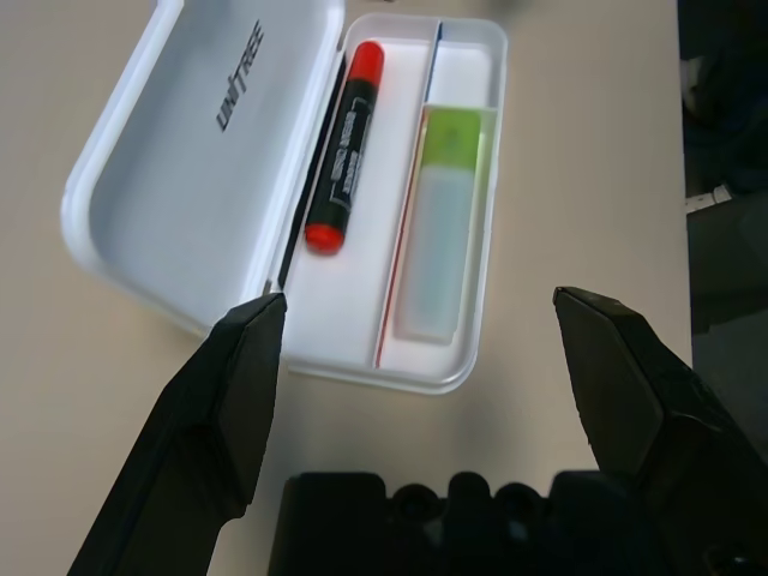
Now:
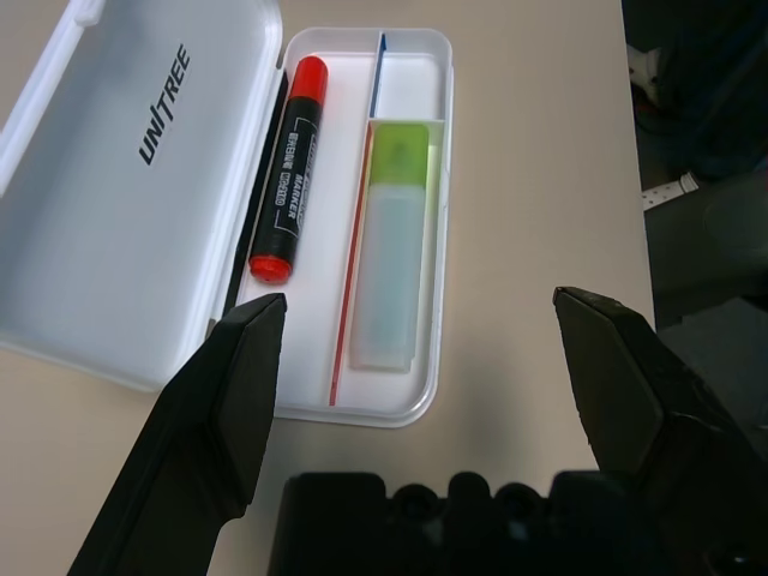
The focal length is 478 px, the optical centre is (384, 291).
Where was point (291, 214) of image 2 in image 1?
[345, 188]
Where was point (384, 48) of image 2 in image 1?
[440, 37]
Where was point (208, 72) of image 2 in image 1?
[278, 48]
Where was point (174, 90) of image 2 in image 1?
[248, 64]
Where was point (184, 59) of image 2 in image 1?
[258, 35]
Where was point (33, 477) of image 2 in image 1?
[97, 412]
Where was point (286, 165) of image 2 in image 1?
[343, 142]
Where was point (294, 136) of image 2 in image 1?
[352, 115]
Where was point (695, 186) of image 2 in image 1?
[728, 197]
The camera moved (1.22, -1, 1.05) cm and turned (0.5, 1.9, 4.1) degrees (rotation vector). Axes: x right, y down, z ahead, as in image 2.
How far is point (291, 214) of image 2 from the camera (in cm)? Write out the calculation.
Same point in image 1: (345, 188)
Lens distortion: small
With the camera's turn undone = (345, 188) rotated by (-0.5, -1.9, -4.1) degrees = (322, 196)
Shift in x = 322 - 291 = 31 px
Pixels from centre = 322 - 384 = -62 px
Depth = (focal length * move right - pixels from centre * move ahead) / shift = (478 * 1.22 - (-62) * 1.05) / 31 = (583.16 - (-65.1)) / 31 = 648.26 / 31 = 20.9 cm
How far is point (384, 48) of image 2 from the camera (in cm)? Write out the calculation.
Same point in image 1: (440, 37)
Lens distortion: small
With the camera's turn undone = (440, 37) rotated by (-0.5, -1.9, -4.1) degrees = (406, 40)
Shift in x = 406 - 384 = 22 px
Pixels from centre = 406 - 384 = 22 px
Depth = (focal length * move right - pixels from centre * move ahead) / shift = (478 * 1.22 - 22 * 1.05) / 22 = (583.16 - 23.1) / 22 = 560.06 / 22 = 25.5 cm
